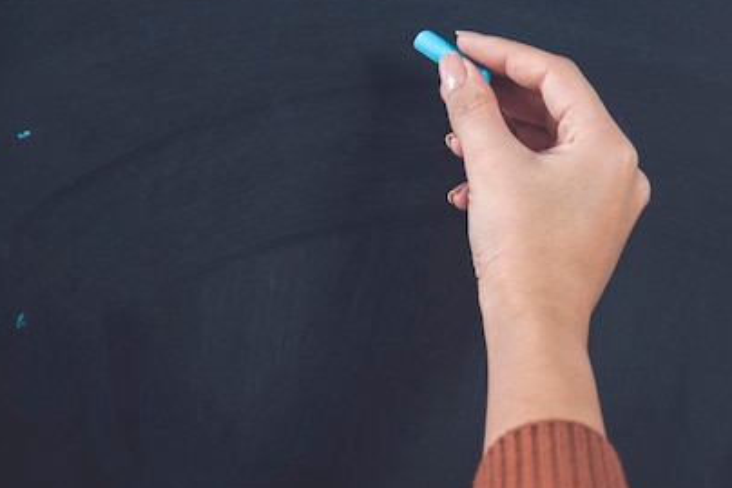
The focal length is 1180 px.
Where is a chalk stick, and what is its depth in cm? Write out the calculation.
Position in the image: (439, 49)
Opposite edges: (415, 37), (490, 73)
Span in the image = sqrt((490 - 415)^2 + (73 - 37)^2) = 83 px
Actual span ≈ 4.6 cm
Distance from the camera = focal length * actual span / span in the image = 1180 * 4.6 / 83 = 65.4 cm
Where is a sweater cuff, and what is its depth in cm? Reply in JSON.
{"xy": [546, 481], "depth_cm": 54.8}
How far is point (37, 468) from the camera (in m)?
0.683
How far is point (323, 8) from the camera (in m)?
0.677
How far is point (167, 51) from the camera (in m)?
0.670
